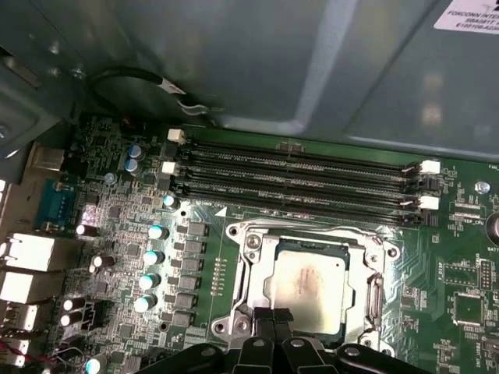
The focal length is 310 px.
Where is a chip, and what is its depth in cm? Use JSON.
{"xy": [184, 300], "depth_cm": 17.3}
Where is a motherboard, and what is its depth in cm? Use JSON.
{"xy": [373, 241], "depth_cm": 17.9}
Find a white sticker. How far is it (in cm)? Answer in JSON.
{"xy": [472, 15], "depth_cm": 8.8}
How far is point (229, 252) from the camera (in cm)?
18.4
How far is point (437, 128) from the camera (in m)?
0.161
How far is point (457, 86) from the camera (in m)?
0.122
